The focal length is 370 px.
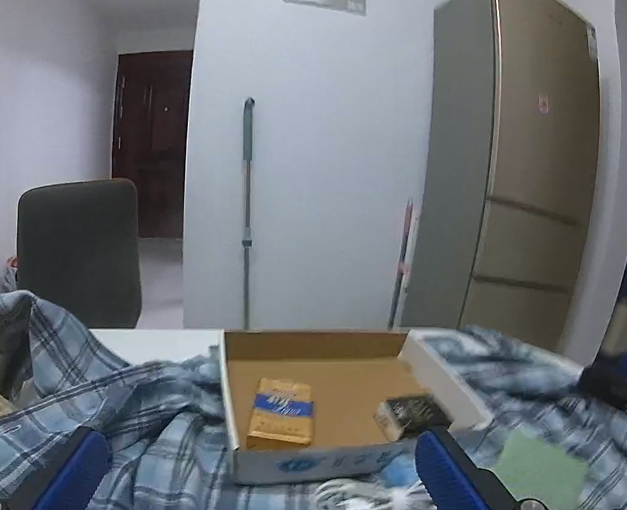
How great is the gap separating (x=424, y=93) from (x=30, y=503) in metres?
1.658

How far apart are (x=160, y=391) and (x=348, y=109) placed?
1348 mm

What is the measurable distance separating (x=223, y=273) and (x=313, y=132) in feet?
2.203

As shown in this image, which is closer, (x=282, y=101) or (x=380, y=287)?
(x=282, y=101)

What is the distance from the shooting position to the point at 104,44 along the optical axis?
291.8 centimetres

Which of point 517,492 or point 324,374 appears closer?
point 517,492

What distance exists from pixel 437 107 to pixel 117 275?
1.343 metres

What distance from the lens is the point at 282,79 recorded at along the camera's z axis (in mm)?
1332

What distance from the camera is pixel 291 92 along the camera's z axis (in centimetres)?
135.0

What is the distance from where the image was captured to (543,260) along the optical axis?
3.698ft

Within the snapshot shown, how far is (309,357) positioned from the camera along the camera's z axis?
43.5cm

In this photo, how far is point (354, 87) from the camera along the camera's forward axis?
138.3cm

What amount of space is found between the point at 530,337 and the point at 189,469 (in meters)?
1.350

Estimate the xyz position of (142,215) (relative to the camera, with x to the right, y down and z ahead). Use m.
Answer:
(-1.878, -0.500, 3.838)

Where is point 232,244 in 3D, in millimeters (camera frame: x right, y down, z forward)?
(-320, -44, 1453)

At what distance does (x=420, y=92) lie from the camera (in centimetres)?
142.4

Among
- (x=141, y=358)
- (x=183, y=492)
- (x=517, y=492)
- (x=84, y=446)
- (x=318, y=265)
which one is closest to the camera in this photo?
(x=84, y=446)

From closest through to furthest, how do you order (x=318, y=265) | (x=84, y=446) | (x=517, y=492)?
(x=84, y=446), (x=517, y=492), (x=318, y=265)

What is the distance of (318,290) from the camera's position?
156.2cm

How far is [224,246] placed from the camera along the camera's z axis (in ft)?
4.755

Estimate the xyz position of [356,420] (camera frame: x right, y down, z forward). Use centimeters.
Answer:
(4.6, 16.1, 34.1)

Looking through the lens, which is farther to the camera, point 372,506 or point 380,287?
point 380,287

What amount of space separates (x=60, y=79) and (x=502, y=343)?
3.217 metres
